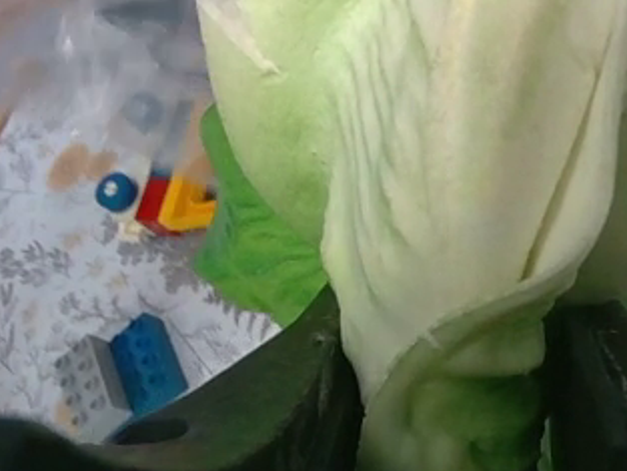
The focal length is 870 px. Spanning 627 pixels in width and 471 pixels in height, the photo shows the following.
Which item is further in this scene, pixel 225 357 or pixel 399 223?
pixel 225 357

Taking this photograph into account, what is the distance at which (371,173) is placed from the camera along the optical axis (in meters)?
0.10

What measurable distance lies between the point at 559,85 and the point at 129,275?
0.62 m

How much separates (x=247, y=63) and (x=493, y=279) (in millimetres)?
41

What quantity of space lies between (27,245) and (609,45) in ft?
2.40

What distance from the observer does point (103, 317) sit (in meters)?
0.68

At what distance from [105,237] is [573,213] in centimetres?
65.2

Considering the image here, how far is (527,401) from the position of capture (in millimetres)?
103

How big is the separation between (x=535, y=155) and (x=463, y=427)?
0.03 metres

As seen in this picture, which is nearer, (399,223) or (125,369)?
(399,223)

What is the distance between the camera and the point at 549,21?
8.4 centimetres

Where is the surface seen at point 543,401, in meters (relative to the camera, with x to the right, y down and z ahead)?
(0.029, 0.021, 0.107)

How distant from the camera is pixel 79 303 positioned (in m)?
0.70

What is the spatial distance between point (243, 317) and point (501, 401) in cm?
50.5

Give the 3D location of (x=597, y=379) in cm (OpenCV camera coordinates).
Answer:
(2.9, 1.5, 8.6)

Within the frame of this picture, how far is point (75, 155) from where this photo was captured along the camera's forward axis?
0.78 metres

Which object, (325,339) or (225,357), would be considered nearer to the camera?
(325,339)

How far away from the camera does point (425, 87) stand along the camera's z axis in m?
0.09

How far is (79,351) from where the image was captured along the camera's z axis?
0.62m

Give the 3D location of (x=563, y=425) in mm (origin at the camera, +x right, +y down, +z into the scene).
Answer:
(27, 21, 92)

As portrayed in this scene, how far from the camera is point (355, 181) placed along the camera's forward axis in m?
0.10
